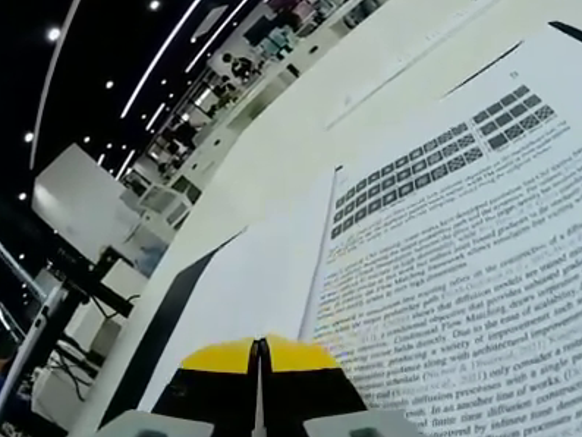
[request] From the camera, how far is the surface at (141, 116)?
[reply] 4.958 m
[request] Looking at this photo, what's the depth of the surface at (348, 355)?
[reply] 0.112 m
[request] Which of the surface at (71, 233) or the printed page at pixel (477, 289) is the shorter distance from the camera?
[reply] The printed page at pixel (477, 289)
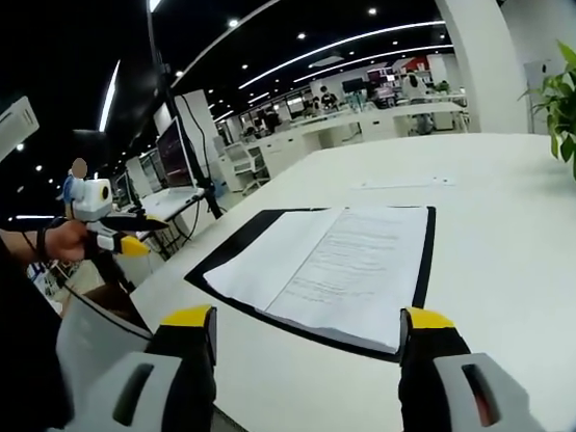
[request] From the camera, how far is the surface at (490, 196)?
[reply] 0.317 m
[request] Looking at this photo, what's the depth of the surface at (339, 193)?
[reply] 0.593 m
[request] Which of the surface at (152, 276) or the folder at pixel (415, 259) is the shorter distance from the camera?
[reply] The folder at pixel (415, 259)
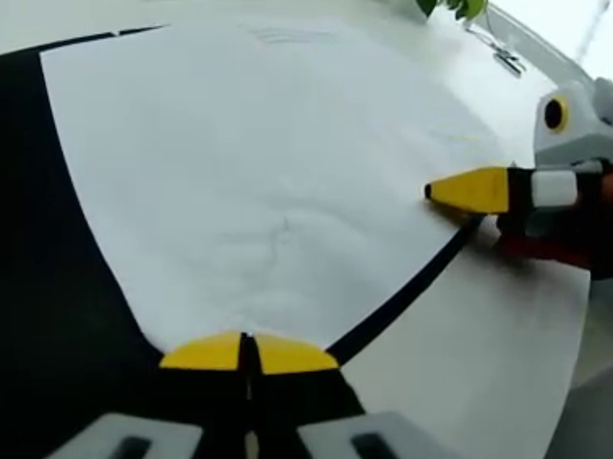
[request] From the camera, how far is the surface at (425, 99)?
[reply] 0.321 m
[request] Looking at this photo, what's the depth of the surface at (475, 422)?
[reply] 0.137 m
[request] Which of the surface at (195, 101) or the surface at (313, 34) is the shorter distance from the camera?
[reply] The surface at (195, 101)
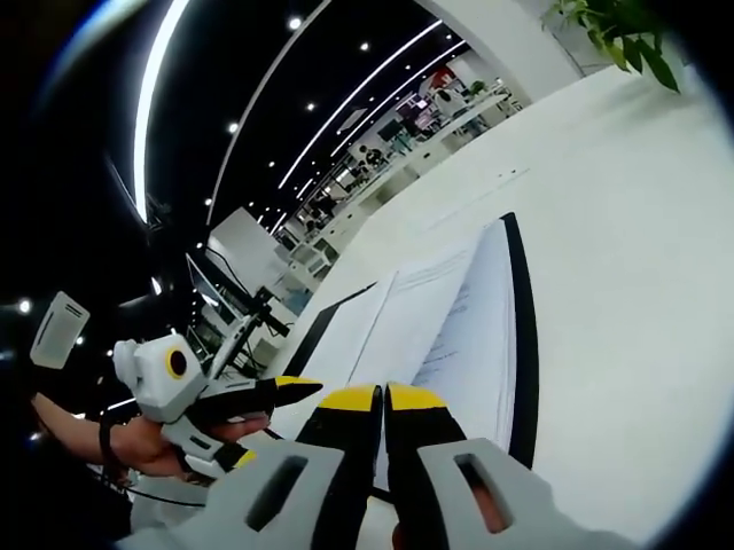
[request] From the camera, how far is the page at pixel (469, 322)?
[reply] 0.196 m
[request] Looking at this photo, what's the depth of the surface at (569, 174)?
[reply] 0.217 m
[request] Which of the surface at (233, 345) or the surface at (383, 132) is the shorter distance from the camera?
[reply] The surface at (233, 345)
